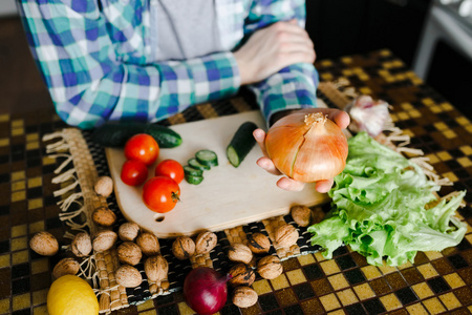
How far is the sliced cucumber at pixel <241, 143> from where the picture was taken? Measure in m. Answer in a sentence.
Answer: Seen from the camera, the sliced cucumber at pixel <241, 143> lies at a depth of 0.930 metres.
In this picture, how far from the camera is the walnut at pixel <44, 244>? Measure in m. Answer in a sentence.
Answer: Measured from the camera, the walnut at pixel <44, 244> is 0.811 metres away.
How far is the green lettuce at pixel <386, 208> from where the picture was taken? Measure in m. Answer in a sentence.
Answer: The distance between the lens and the green lettuce at pixel <386, 208> is 0.831 metres.
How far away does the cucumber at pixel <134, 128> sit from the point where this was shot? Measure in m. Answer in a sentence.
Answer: The camera is separated from the cucumber at pixel <134, 128> by 0.954 metres.
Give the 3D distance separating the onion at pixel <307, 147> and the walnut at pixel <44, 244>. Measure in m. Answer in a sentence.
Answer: The segment joining the onion at pixel <307, 147> and the walnut at pixel <44, 244> has a length of 0.365 metres.
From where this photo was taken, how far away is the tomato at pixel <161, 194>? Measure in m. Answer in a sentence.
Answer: In this image, the depth of the tomato at pixel <161, 194> is roughly 0.836 metres.
